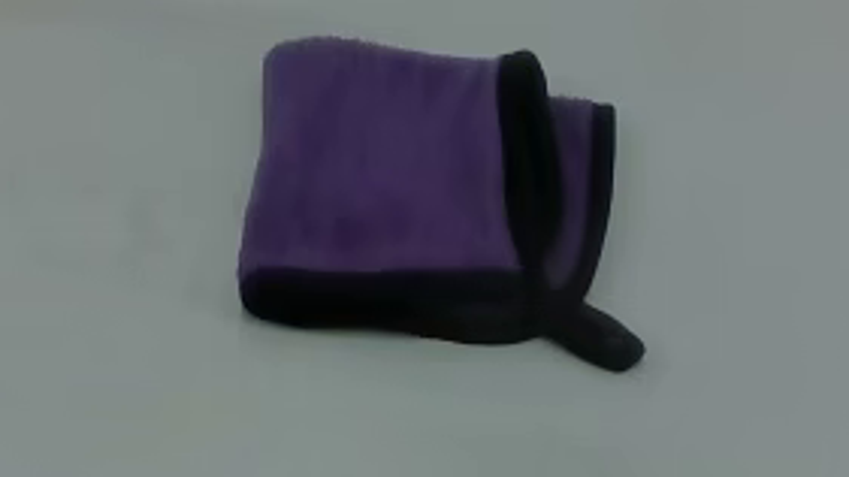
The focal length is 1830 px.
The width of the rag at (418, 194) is 4.6 inches.
